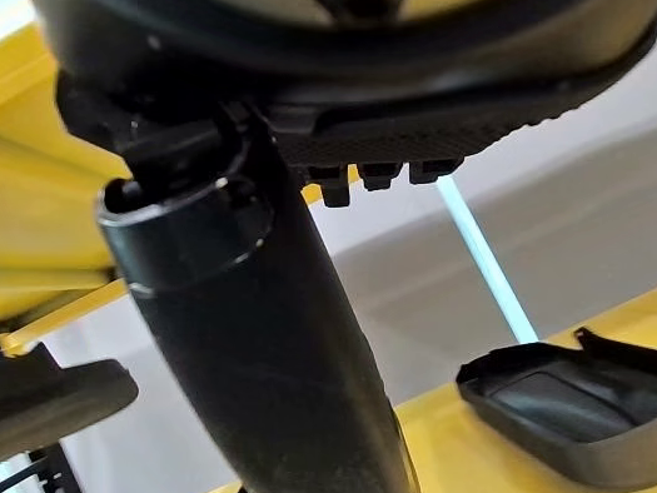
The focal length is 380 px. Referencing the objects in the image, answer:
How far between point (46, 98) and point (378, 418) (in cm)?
24.9

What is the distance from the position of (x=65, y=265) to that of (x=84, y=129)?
528 millimetres

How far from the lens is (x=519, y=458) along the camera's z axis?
0.311 meters

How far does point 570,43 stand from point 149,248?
68 millimetres

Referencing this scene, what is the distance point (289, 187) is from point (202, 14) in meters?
0.027

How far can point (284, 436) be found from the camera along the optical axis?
7.1 cm

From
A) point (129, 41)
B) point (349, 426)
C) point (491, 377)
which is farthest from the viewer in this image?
point (491, 377)

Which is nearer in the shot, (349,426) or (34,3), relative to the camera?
(34,3)

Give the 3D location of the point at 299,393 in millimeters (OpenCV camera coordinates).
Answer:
(-5, 27, 69)

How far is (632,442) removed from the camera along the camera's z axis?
0.221 m

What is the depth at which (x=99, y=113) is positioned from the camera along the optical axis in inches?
2.34

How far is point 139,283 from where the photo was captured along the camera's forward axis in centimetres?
6.1

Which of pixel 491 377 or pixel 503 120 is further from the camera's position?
pixel 491 377

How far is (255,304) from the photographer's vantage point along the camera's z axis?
2.49 inches

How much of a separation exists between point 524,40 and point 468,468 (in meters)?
0.379

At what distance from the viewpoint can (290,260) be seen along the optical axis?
0.065m

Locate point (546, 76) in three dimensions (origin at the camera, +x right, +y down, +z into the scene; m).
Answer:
(0.032, -0.025, 0.056)

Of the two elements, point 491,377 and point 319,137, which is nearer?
point 319,137

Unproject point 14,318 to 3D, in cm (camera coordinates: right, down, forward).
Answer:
(-49.4, 11.4, 60.3)

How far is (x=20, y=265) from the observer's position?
16.89 inches

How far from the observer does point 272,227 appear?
0.063 meters

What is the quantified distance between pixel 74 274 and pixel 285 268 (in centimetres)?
56.6

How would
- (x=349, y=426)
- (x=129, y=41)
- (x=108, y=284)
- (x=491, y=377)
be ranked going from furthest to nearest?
(x=108, y=284), (x=491, y=377), (x=349, y=426), (x=129, y=41)
